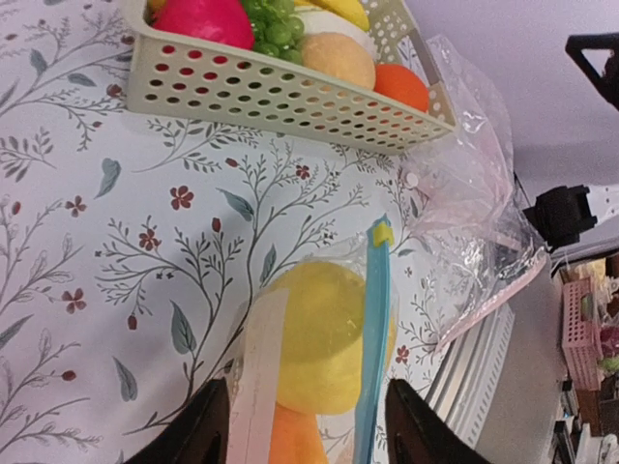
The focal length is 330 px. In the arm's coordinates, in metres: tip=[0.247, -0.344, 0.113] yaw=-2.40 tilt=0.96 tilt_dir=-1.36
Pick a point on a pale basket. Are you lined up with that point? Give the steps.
Pale basket: at (184, 76)
Where the gripper would land if lowered vertically: (200, 365)
Offset right in the picture ≈ -0.044 m
Offset up in the picture ≈ 0.157 m
Picture right, in the arm's axes = (cos(yaw), sin(yaw)) = (cos(-2.40), sin(-2.40)) = (-0.737, -0.675)
Picture up, in the arm's axes = (-sin(yaw), cos(yaw)) = (0.675, -0.737)
Move = offset right · picture right + offset up · picture up = -0.044 · (-0.737, -0.675) + 0.157 · (0.675, -0.737) = (0.138, -0.086) m
Target = tip + move = (0.247, -0.344) + (0.138, -0.086) = (0.385, -0.430) m
Distance to move = √(0.138² + (-0.086)²) = 0.163 m
Lined up (within 0.02 m)? 0.163 ≥ 0.02, so no
